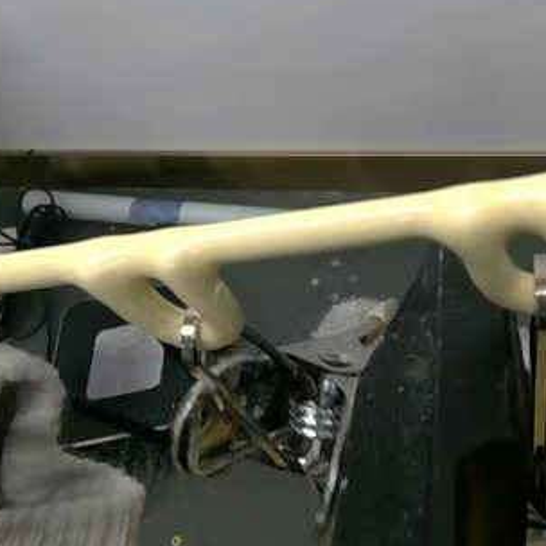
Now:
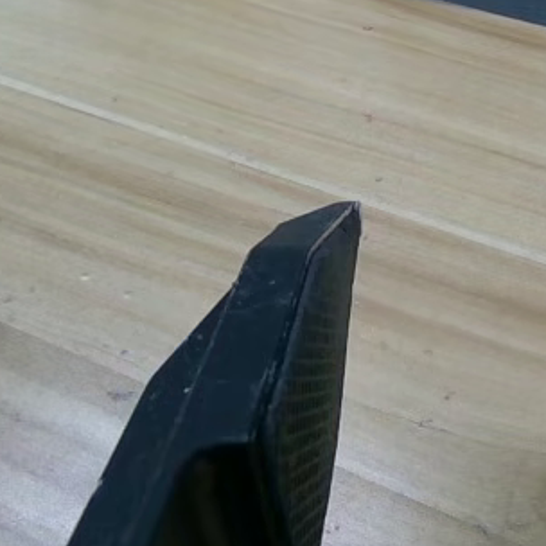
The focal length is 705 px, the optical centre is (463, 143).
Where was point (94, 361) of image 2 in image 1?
out of view
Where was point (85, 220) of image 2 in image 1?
out of view
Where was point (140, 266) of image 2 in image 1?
out of view
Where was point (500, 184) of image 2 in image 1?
out of view
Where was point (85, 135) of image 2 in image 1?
out of view
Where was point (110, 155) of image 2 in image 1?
out of view
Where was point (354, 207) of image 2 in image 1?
on the gripper
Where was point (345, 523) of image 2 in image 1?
out of view
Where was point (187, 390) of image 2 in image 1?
on the gripper
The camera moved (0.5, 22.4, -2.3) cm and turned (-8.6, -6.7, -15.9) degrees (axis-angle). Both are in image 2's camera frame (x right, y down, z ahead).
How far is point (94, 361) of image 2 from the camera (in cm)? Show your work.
In image 1: out of view, so can't triangulate
Estimated depth: about 19.7 cm
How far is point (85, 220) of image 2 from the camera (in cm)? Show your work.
In image 1: out of view, so can't triangulate
Estimated depth: about 22.6 cm
